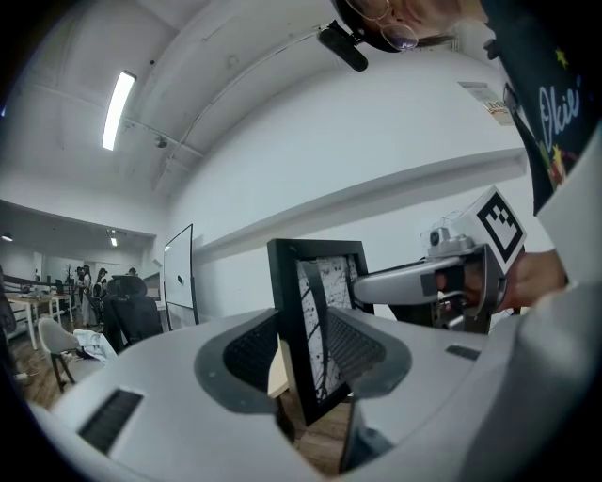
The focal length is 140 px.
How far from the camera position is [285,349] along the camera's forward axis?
9.9 centimetres

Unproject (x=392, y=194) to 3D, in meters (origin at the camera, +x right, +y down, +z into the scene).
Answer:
(0.546, -0.273, 0.740)

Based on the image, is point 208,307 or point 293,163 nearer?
point 293,163

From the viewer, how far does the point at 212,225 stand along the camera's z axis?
4.567ft

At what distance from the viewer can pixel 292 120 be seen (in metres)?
1.072

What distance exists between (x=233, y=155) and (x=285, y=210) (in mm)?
1162

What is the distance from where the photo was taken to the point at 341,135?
819 mm

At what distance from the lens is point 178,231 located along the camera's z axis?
2.025m

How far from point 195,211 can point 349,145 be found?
2.041 metres

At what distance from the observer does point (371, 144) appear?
2.351 feet

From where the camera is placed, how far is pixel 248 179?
120.0 centimetres

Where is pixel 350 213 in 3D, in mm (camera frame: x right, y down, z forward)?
(311, -170, 863)

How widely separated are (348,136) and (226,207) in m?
1.238

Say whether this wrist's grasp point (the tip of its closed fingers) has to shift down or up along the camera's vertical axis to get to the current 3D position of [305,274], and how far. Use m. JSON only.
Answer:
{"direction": "up", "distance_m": 0.024}

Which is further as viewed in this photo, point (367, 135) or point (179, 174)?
point (179, 174)

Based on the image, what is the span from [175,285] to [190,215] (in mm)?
1034

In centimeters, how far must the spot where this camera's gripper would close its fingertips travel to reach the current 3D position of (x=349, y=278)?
5.3

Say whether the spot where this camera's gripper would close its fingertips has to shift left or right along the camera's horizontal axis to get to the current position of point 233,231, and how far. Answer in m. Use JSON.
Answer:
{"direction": "left", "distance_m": 0.604}

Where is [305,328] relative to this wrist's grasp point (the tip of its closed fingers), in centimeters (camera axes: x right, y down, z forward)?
(-0.5, 2.1, -0.2)

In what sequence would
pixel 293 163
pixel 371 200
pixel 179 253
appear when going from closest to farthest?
pixel 371 200
pixel 293 163
pixel 179 253

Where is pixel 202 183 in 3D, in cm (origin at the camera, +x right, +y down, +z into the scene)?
(-144.3, -83.5, 175.1)

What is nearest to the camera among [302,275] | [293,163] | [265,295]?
[302,275]

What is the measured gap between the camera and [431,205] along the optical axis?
0.622m

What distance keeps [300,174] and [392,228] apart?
2.239 ft

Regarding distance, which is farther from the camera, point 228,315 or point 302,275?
point 228,315

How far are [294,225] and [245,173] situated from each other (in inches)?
29.58

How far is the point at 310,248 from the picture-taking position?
0.123 meters
